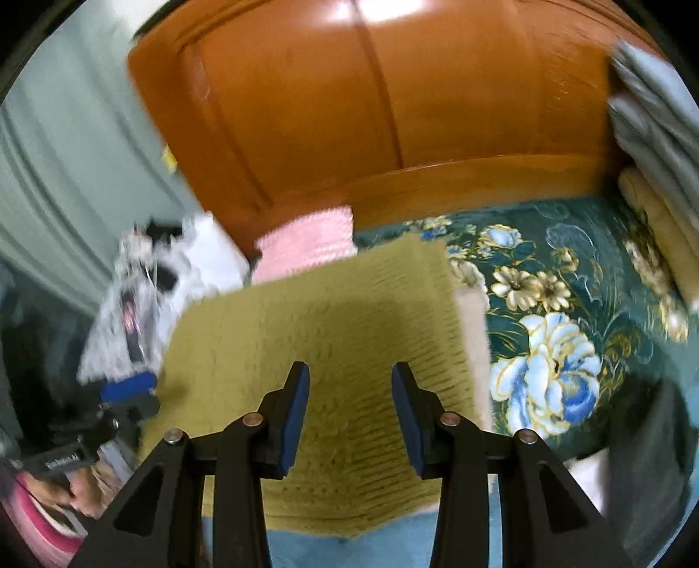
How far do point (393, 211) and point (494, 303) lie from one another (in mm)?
260

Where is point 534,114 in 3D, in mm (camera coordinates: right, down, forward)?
(333, -332, 302)

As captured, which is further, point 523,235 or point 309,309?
point 523,235

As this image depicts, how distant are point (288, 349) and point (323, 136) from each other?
35.9 cm

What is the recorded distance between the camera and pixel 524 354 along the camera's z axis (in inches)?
12.32

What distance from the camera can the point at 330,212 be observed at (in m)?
0.499

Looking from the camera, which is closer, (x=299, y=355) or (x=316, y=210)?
(x=299, y=355)

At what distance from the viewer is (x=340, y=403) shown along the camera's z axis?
0.136 meters

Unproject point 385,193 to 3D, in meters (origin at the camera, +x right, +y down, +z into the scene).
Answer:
(0.070, -0.198, 0.470)

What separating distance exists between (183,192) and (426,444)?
2.711ft

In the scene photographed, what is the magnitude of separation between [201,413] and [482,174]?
0.552 metres

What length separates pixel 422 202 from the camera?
48.2cm

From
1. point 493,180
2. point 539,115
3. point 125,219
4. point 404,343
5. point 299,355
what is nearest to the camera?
point 404,343

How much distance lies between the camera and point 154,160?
0.514m

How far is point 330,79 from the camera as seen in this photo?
294 millimetres

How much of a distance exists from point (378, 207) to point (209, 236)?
335 mm

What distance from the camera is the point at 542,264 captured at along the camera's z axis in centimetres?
37.3

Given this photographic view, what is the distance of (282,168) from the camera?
0.419 meters

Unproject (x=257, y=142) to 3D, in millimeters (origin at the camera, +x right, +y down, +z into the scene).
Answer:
(-149, -262, 372)

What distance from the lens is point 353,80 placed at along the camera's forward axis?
11.62 inches

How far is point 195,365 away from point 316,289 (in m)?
0.123

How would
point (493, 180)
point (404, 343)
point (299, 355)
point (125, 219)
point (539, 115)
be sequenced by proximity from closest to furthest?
point (404, 343) → point (299, 355) → point (539, 115) → point (493, 180) → point (125, 219)

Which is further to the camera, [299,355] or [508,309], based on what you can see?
[508,309]
